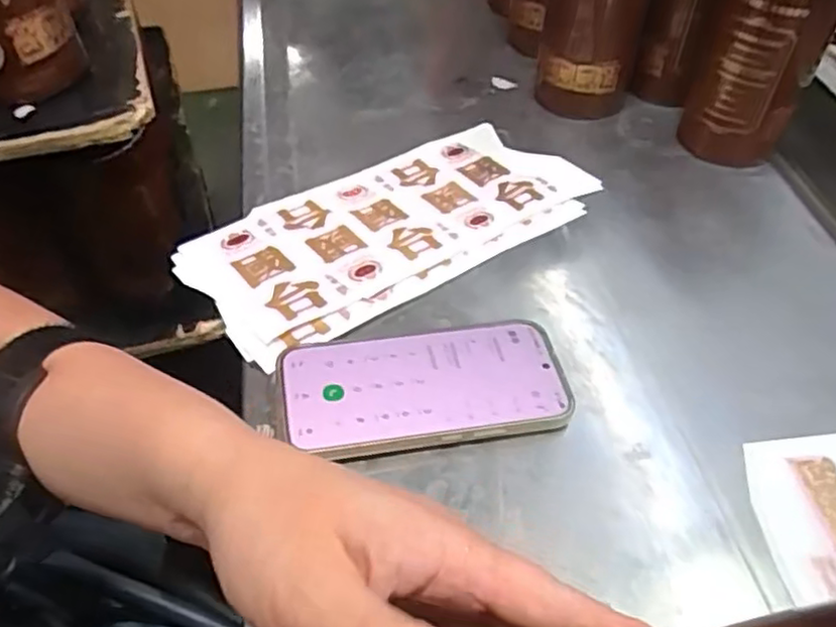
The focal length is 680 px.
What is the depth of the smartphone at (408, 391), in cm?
37.6
